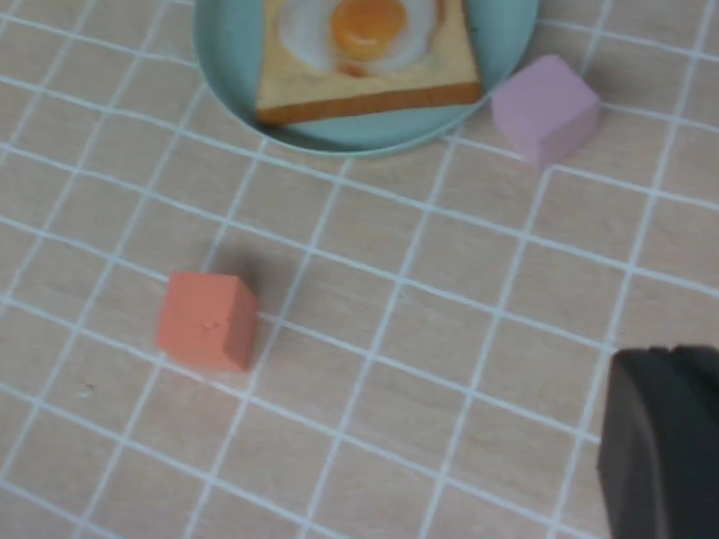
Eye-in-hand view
The width of the orange-red cube is five centimetres.
